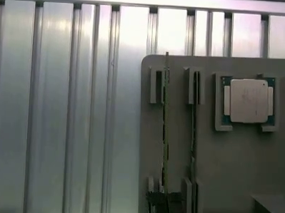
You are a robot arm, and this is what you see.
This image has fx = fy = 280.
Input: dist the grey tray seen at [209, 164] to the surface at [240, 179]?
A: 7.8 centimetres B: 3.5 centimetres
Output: B
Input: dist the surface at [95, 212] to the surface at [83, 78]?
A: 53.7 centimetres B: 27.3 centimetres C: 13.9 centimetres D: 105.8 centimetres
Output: C
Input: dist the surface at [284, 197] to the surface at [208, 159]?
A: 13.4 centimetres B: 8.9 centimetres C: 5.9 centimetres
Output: B
